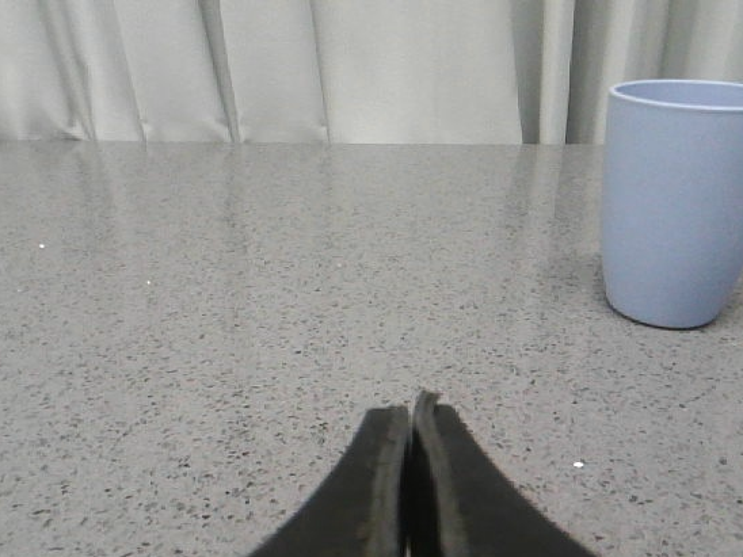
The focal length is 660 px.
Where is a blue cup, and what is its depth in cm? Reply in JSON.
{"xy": [696, 148], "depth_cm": 26.8}
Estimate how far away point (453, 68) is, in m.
0.63
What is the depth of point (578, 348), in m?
0.30
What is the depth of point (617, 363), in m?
0.29
